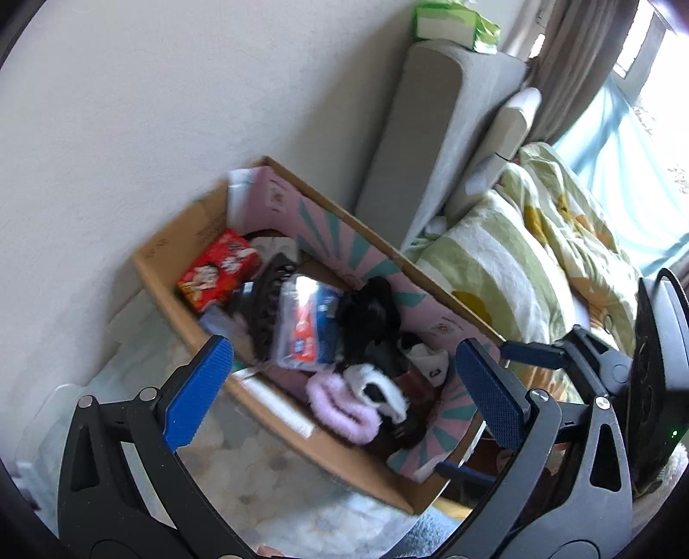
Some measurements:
Comparing the red carton @ (216, 268) with the surface at (367, 429), the object at greater depth is the red carton @ (216, 268).
The red carton @ (216, 268) and the surface at (278, 169) sit about 0.123 metres from each other.
In this photo, of the surface at (159, 109) and the surface at (275, 356), the one closer to the camera is the surface at (159, 109).
Between the surface at (337, 429) and the surface at (278, 169), the object deeper in the scene is the surface at (278, 169).
The surface at (153, 370) has a depth from the camera of 0.218 metres.
The picture puts the surface at (182, 434) at a depth of 0.062 metres.
